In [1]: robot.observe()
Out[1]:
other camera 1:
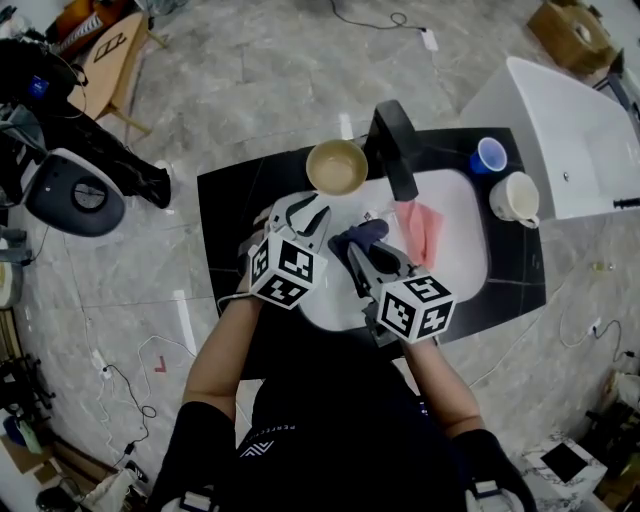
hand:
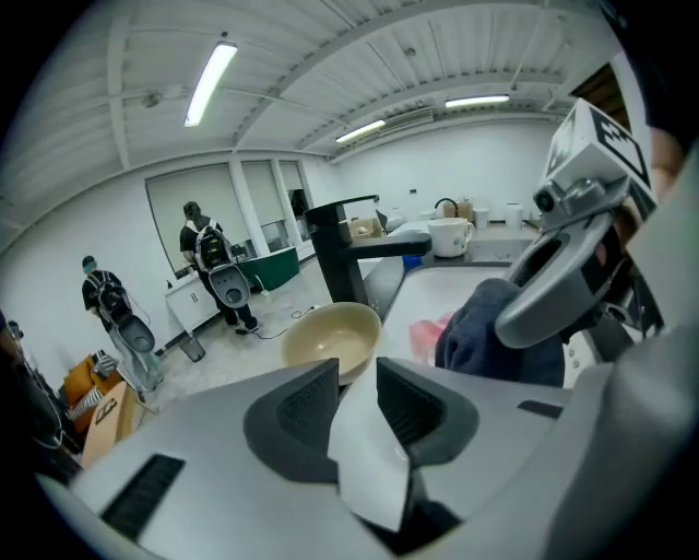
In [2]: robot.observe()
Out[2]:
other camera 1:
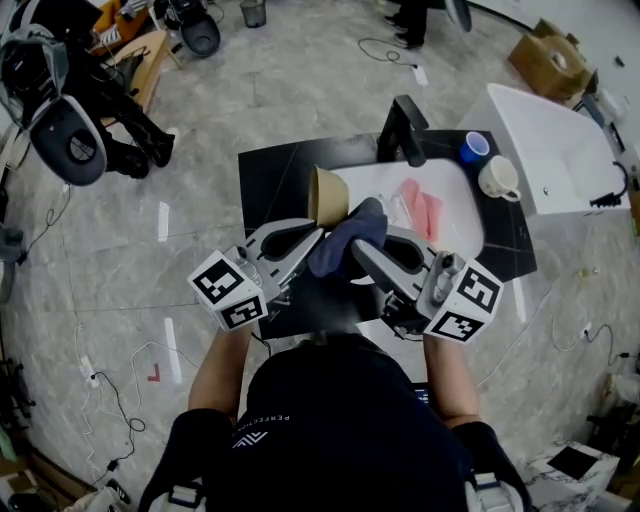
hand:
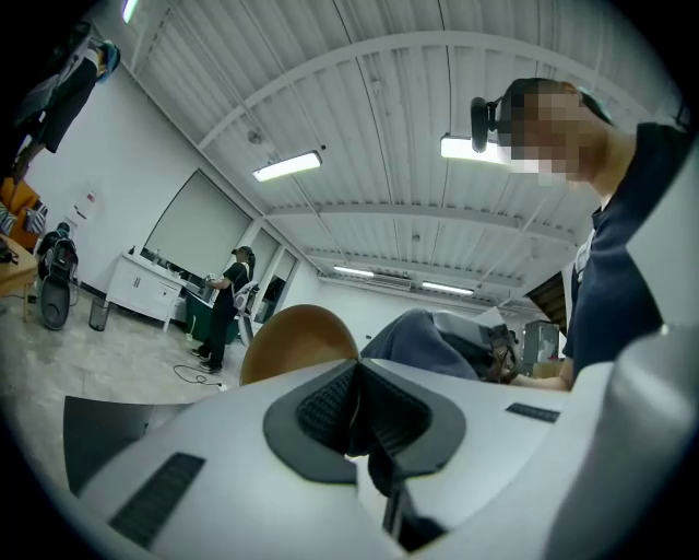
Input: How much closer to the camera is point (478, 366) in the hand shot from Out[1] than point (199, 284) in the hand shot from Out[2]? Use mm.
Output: 2528 millimetres
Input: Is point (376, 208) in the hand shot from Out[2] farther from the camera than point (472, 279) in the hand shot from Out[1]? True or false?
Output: true
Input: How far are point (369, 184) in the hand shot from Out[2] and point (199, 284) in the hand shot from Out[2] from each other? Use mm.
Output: 3655 millimetres
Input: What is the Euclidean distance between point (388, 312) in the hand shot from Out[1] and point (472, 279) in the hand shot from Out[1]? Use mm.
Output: 202 millimetres
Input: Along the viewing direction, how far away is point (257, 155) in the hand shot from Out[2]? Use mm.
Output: 2037 millimetres
